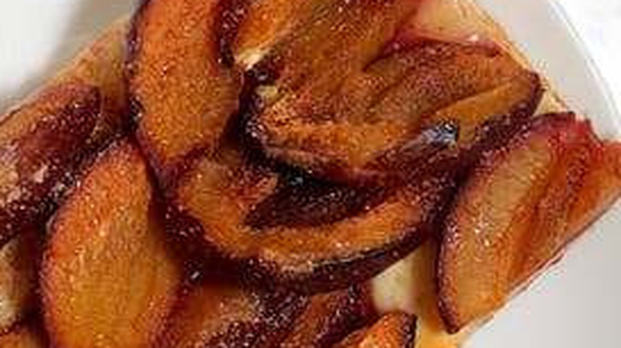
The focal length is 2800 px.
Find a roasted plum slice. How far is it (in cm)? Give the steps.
Pixel: (294, 221)
Endpoints: (169, 212), (428, 230)
Span in pixels = √((428 - 169)² + (230 - 212)²) = 260 px
Physical span ≈ 4.7 cm
Distance = focal length × physical span / span in pixels = 2800 × 4.7 / 260 = 50.6 cm
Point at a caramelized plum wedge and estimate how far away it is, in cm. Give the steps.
Pixel: (396, 112)
Endpoints: (251, 137), (540, 87)
Span in pixels = √((540 - 251)² + (137 - 87)²) = 293 px
Physical span ≈ 5.4 cm
Distance = focal length × physical span / span in pixels = 2800 × 5.4 / 293 = 51.6 cm
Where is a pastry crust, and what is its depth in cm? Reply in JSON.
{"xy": [23, 253], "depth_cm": 52.1}
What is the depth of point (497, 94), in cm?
51.1
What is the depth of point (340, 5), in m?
0.52
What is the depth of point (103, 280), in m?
0.51
